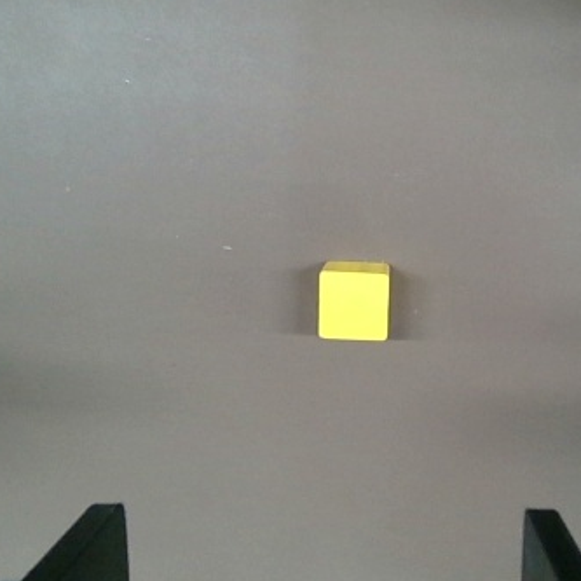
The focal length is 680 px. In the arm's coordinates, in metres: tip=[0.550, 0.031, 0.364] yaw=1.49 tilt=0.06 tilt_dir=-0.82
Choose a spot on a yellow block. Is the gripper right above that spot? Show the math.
Yellow block: at (355, 302)
Spot straight below the gripper: (373, 293)
Offset right in the image ≈ -0.013 m
Offset up in the image ≈ -0.007 m
Image right, in the arm's axes = (cos(yaw), sin(yaw)) = (cos(1.49), sin(1.49)) = (0.081, 0.997)
Image up, in the arm's axes = (-sin(yaw), cos(yaw)) = (-0.997, 0.081)
Move = offset right * image right + offset up * image up = -0.013 * (0.081, 0.997) + (-0.007) * (-0.997, 0.081) = (0.006, -0.014) m
Target = tip + move = (0.550, 0.031) + (0.006, -0.014) = (0.556, 0.017) m
Length of the move = sqrt(0.006^2 + (-0.014)^2) = 0.015 m
Lined up (within 0.02 m)? 0.015 < 0.02, so yes
